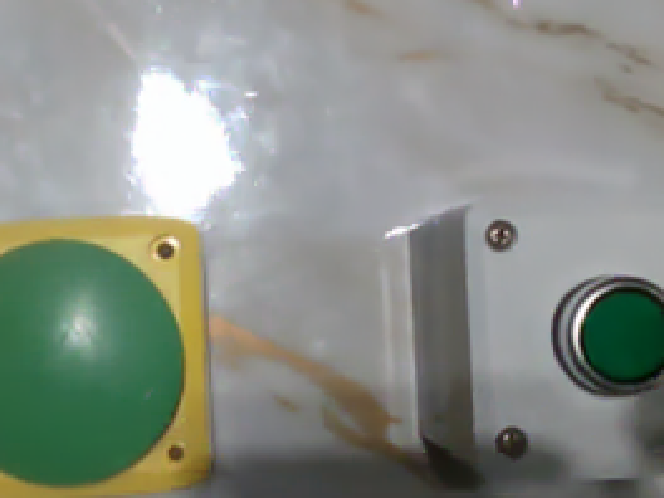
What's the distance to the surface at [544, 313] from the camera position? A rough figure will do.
Its depth is about 0.30 meters.

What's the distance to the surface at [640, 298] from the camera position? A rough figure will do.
Its depth is about 0.30 meters.

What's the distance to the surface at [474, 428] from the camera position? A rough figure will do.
Its depth is about 0.30 meters.

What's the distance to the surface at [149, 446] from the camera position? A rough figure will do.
Its depth is about 0.28 meters.

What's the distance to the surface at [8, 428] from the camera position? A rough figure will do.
Its depth is about 0.27 meters.

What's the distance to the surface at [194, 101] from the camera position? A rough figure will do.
Its depth is about 0.37 meters.

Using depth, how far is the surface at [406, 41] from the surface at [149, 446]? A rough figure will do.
My estimate is 0.16 meters.

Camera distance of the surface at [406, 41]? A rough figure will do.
I'd estimate 0.37 meters.

